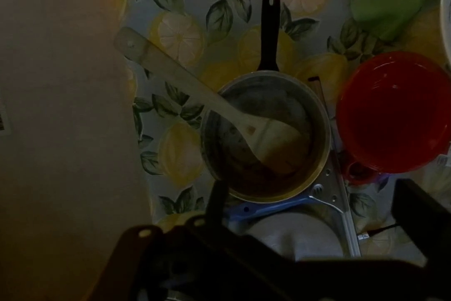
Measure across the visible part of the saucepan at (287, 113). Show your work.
True span ≈ 14.0 cm
Endpoints: (227, 83), (330, 135)
Span in pixels = √((330 - 227)² + (135 - 83)²) = 115 px
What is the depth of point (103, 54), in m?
1.151
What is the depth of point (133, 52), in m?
0.317
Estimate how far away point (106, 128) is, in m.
1.186
